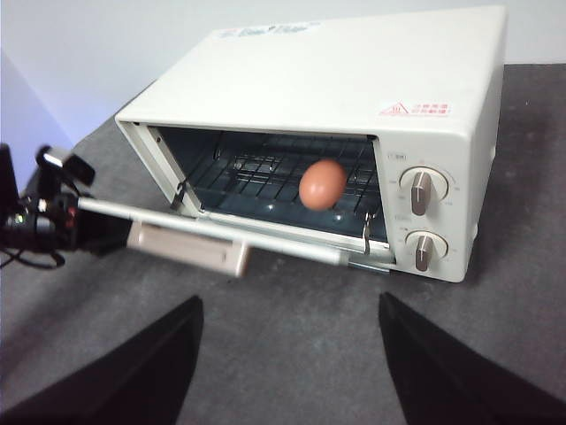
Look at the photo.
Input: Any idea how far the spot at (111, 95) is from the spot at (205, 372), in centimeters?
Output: 91.5
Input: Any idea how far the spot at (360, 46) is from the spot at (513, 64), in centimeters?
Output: 40.9
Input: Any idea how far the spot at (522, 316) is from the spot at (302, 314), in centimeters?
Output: 21.2
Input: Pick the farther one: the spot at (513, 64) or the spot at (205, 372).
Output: spot at (513, 64)
